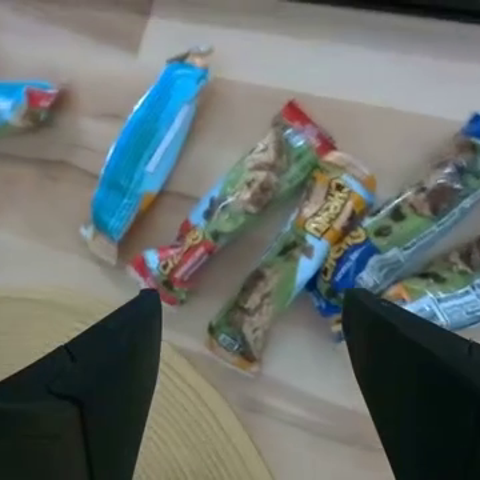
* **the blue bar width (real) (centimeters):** 3.7
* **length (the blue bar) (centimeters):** 13.9
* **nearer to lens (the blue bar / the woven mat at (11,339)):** blue bar
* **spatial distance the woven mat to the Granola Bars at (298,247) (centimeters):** 20.2
